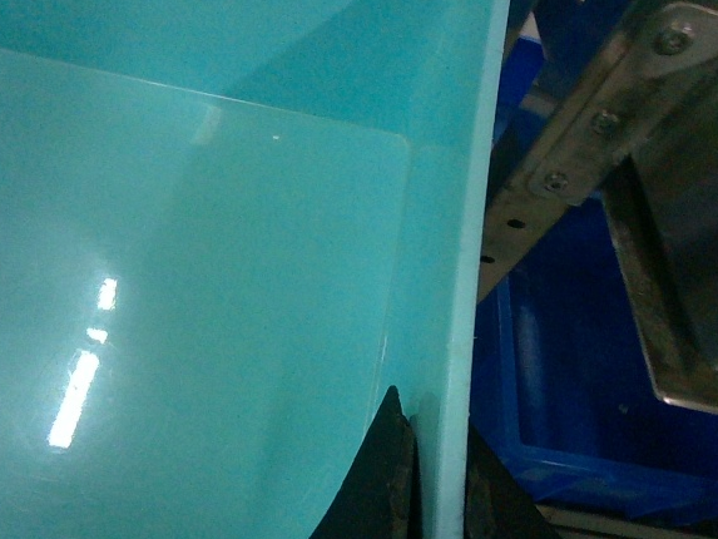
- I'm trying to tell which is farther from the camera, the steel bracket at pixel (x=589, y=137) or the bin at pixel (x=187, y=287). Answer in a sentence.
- The steel bracket is the farther one.
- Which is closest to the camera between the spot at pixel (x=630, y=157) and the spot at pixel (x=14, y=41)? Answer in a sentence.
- The spot at pixel (x=14, y=41) is in front.
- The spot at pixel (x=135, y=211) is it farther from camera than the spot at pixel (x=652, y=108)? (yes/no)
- no
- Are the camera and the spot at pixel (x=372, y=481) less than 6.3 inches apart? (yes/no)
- yes
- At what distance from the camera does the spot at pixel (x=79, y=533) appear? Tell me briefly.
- Depth: 5.9 inches.
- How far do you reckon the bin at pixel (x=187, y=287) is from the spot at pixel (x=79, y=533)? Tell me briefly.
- Approximately 3.3 inches.
